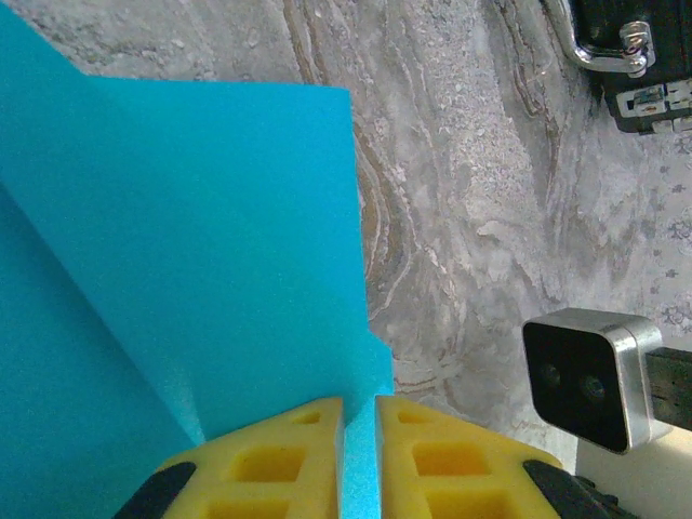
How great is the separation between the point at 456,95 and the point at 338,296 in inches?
3.89

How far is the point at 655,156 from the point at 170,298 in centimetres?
58.0

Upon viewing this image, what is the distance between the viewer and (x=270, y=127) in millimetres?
80

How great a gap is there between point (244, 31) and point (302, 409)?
7.8 centimetres

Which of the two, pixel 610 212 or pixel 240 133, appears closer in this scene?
pixel 240 133

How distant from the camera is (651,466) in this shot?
0.141 metres

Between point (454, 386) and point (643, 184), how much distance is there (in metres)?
0.408

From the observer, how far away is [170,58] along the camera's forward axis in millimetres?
78

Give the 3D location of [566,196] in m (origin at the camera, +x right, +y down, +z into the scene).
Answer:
(0.129, -0.038, 0.253)

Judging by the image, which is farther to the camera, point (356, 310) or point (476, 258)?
point (476, 258)

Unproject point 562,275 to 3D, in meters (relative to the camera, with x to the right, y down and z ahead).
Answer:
(0.129, 0.009, 0.257)

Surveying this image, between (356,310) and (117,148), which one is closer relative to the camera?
(117,148)

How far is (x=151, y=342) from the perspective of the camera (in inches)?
2.59

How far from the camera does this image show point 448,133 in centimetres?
15.0

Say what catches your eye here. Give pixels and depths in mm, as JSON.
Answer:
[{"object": "paper", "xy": [216, 249], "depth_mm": 72}]

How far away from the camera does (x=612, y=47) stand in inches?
8.88

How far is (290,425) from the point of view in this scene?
0.248 feet

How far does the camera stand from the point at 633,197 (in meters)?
0.404
